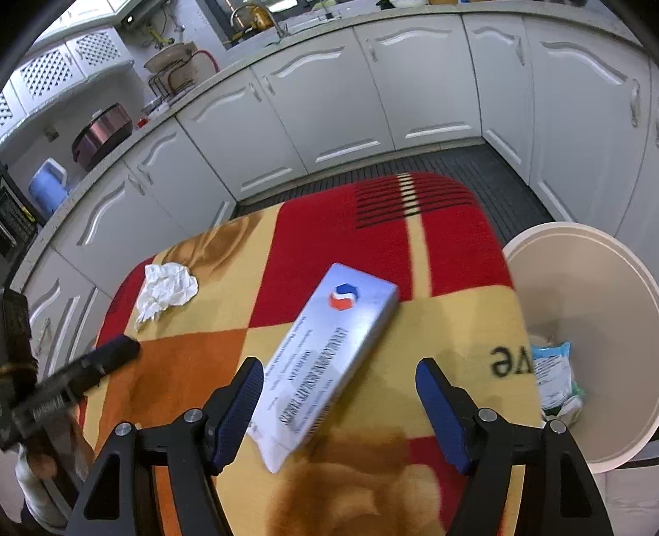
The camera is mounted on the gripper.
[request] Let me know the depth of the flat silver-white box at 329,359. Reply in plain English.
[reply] It's 13.3 centimeters away.
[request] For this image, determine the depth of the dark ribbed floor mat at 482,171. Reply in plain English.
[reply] Maybe 95.7 centimeters.
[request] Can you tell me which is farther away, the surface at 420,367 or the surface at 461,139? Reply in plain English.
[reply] The surface at 461,139 is farther.
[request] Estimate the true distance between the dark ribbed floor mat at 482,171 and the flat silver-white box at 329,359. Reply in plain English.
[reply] I'd say 116.3 centimeters.
